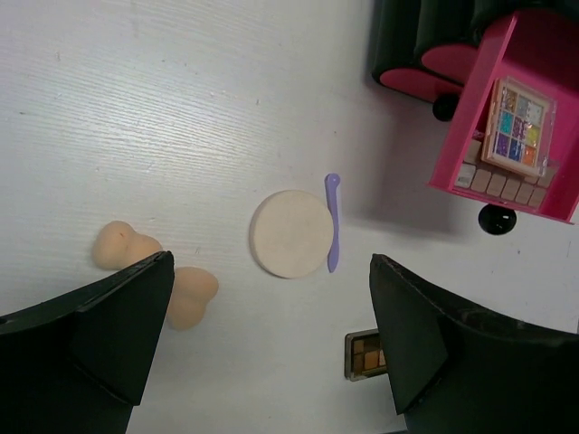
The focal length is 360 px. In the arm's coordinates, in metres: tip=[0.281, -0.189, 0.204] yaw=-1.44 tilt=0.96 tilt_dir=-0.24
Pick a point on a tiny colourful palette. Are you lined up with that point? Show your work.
Tiny colourful palette: at (517, 137)
Spot straight below the gripper: (182, 235)
Error right in the image ≈ 0.254 m
Error up in the image ≈ 0.085 m
Image right, in the arm's axes = (cos(yaw), sin(yaw)) = (cos(-1.44), sin(-1.44)) = (0.130, -0.991)
Image up, in the arm's axes = (-sin(yaw), cos(yaw)) = (0.991, 0.130)
Move = error right × image right + error up × image up = 0.254 × (0.130, -0.991) + 0.085 × (0.991, 0.130) = (0.117, -0.241) m
New position = tip + move = (0.281, -0.189) + (0.117, -0.241) = (0.398, -0.430) m
Length of the move = √(0.117² + (-0.241)²) = 0.268 m
Lined up (within 0.02 m)? 0.268 ≥ 0.02, so no
